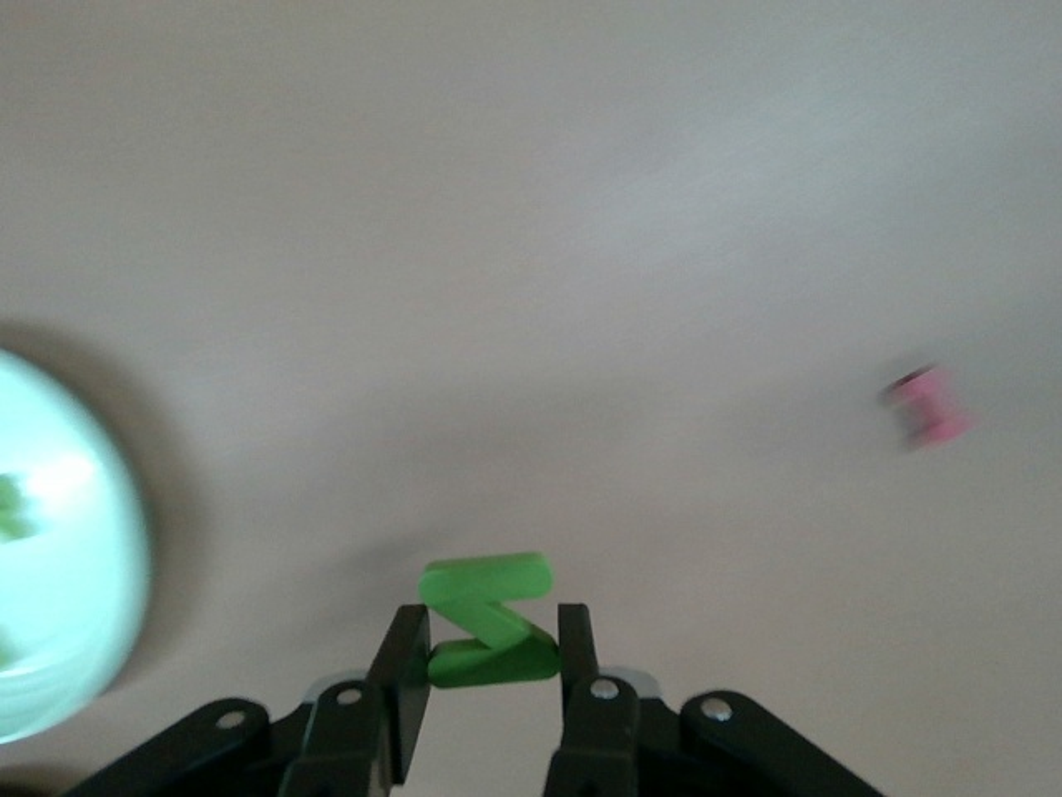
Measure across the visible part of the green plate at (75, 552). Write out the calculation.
Real size ≈ 15.3 cm
Edge pixels: (75, 399), (75, 711)
Size in the image = 711 - 399 = 312 px
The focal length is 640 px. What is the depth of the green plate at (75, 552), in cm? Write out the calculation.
Distance from the camera = focal length · real size / size in the image = 640 · 15.3 / 312 = 31.4 cm
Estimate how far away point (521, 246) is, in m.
0.285
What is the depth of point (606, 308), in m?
0.287
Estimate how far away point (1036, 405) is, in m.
0.284
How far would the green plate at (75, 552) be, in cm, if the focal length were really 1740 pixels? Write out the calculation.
Distance from the camera = focal length · real size / size in the image = 1740 · 15.3 / 312 = 85.3 cm
